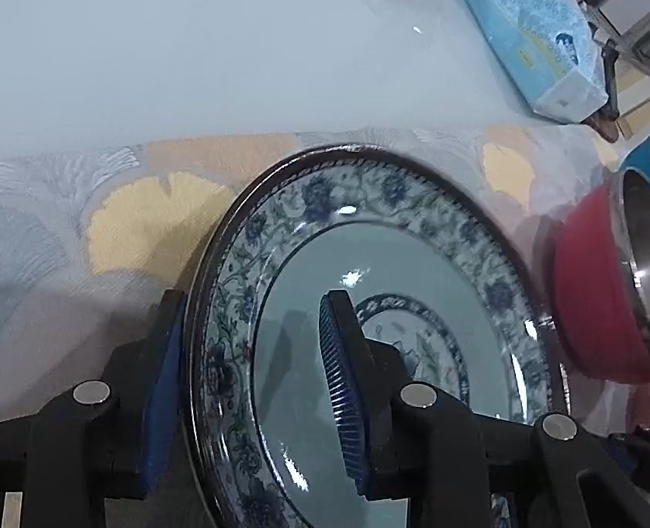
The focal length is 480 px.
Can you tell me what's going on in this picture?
A black gripper reaches over a floral-patterned plate on a patterned cloth, with a red bowl to the right and a light blue pack near the top right corner.
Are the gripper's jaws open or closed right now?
Open
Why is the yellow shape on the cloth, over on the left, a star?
It's not a star; it's leaf- or fan-shaped.
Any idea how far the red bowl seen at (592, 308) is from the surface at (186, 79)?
21.4 cm
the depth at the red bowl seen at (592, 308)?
20.7 cm
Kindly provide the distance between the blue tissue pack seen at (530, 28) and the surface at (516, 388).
27.5 cm
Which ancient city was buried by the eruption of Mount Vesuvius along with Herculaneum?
Pompeii
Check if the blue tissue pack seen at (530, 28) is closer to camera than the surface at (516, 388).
no
